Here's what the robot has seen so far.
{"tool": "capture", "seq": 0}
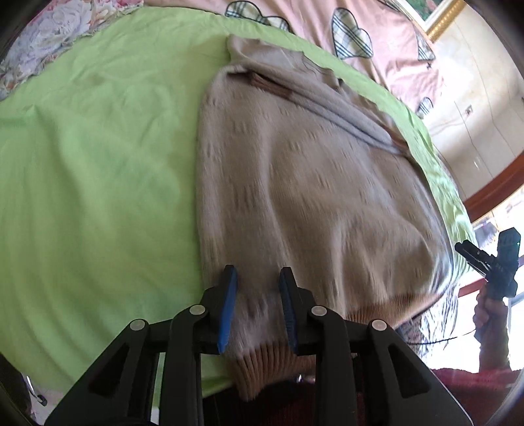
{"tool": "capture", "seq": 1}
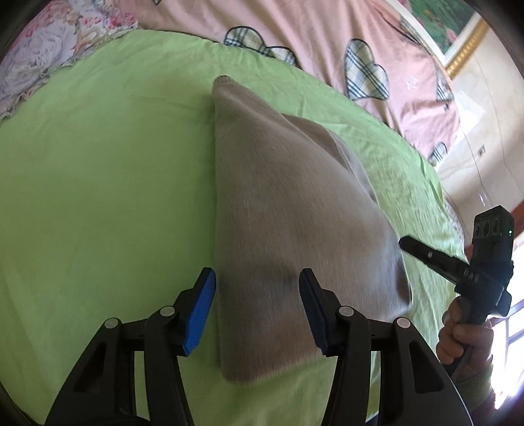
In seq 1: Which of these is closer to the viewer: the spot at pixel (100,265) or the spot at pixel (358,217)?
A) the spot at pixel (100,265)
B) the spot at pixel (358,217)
A
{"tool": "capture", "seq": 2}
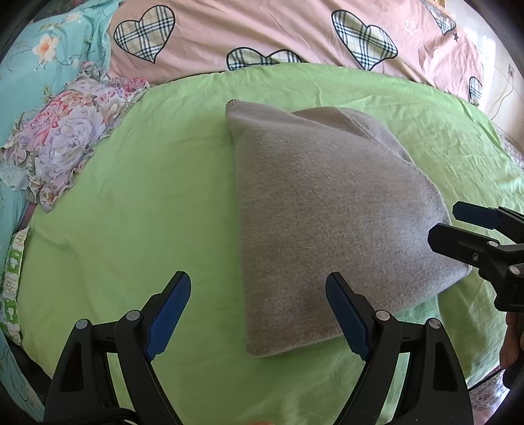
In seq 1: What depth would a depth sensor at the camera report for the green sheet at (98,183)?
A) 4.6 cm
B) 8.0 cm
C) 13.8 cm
C
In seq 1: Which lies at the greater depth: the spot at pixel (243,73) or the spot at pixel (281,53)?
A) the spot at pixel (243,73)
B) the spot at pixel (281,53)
B
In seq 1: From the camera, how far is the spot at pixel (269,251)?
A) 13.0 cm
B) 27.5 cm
A
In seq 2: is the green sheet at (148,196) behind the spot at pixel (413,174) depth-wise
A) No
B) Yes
B
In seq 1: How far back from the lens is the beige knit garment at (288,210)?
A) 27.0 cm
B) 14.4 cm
B
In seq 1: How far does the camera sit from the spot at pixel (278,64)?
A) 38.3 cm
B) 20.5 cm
A
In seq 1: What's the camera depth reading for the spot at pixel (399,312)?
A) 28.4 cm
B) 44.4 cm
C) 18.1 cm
C
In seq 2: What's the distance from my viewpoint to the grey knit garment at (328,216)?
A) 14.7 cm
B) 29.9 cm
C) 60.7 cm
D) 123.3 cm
A
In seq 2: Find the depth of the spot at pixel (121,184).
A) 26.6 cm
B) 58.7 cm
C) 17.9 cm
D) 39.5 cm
A
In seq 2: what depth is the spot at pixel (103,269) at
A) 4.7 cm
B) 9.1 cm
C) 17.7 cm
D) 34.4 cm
C
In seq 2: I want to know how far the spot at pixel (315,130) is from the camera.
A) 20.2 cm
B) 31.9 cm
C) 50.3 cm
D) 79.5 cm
A
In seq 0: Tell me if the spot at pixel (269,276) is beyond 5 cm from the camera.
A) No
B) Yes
B
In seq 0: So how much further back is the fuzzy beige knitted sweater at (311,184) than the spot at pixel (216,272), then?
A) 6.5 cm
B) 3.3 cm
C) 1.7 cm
A
